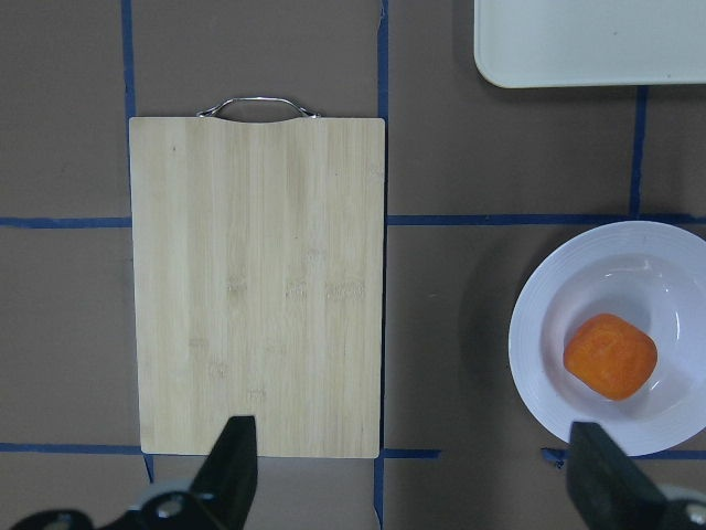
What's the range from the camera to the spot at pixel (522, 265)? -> 49.9 centimeters
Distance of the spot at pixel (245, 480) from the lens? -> 13.7 centimeters
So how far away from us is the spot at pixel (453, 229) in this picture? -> 49.6 centimeters
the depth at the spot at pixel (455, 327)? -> 50.9 centimeters
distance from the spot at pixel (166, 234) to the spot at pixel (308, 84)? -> 19.9 centimeters
